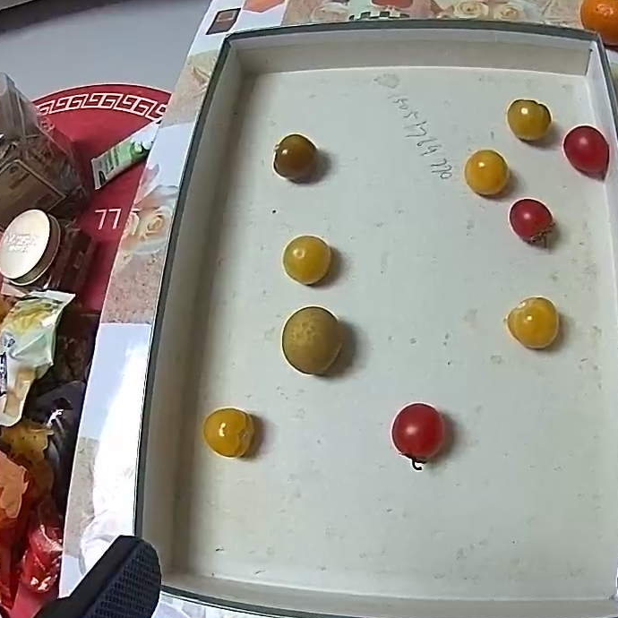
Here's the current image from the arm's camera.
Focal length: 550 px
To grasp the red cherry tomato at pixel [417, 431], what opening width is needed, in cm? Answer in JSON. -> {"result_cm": 2.3}
